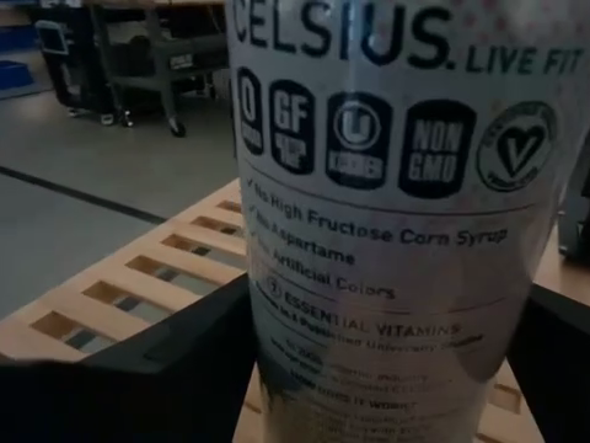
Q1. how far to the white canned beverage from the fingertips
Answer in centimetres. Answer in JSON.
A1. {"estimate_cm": 7.0}

